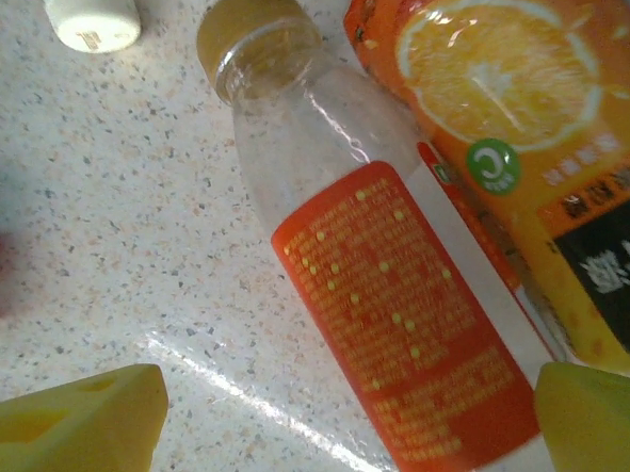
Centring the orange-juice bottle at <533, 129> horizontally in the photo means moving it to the left.
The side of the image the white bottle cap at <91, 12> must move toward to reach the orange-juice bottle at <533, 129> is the right.
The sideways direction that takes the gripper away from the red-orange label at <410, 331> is left.
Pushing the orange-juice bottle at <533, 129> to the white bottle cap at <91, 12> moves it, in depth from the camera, farther
